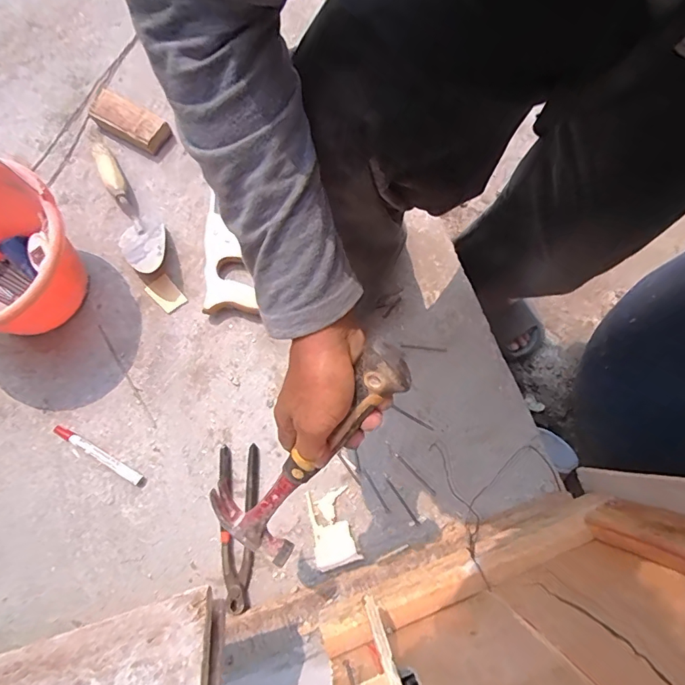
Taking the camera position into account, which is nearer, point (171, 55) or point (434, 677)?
point (171, 55)

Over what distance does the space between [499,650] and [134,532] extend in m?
0.51

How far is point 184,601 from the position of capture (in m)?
0.40

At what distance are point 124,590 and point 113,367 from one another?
1.068 ft

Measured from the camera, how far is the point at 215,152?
0.889 ft

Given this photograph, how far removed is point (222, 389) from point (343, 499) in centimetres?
25.1

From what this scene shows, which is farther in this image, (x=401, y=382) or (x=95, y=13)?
(x=95, y=13)

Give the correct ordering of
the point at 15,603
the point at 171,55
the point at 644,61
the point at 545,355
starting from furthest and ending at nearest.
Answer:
the point at 545,355
the point at 15,603
the point at 644,61
the point at 171,55

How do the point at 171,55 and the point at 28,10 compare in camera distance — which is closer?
the point at 171,55

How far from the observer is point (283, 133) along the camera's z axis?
27.4cm

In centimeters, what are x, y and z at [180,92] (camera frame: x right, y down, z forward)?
(-8.9, -13.8, 25.5)

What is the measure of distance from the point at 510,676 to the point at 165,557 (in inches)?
19.28

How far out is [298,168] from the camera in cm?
28.7

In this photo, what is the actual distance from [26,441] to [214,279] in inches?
14.74

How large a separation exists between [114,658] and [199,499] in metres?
0.31

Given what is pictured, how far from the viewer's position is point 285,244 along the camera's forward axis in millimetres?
299

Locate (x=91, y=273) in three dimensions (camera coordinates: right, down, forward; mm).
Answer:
(-415, -113, 763)

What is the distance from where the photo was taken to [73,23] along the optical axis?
877 millimetres

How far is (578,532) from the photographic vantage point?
0.60 metres

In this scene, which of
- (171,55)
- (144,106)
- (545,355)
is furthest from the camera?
(545,355)

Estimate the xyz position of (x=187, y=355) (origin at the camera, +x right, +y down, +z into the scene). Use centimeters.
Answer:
(-24.6, 2.0, 73.4)

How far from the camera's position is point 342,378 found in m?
0.32

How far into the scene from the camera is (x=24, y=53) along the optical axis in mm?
871
